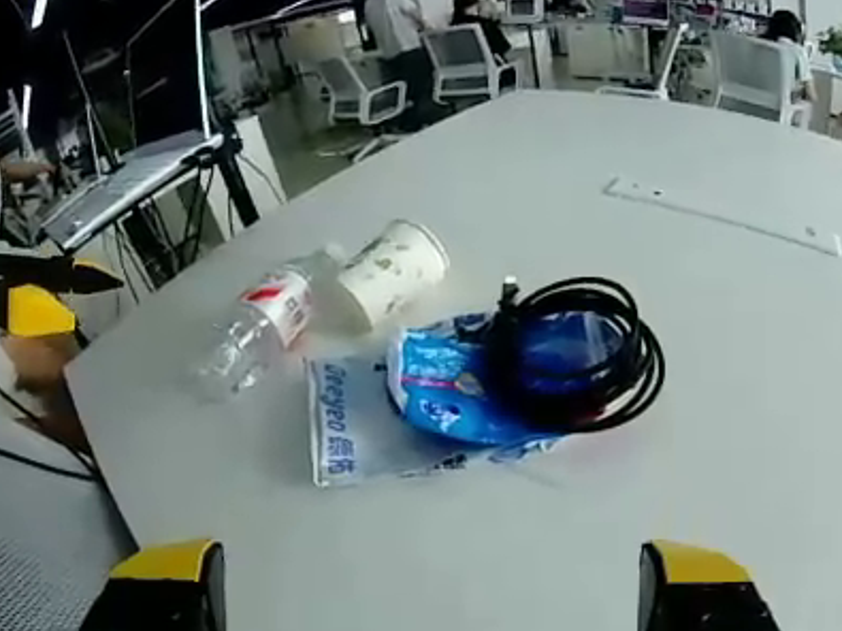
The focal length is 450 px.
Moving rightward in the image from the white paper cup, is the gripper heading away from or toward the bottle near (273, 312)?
Away from.
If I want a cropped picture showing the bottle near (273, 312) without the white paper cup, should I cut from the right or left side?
Right.
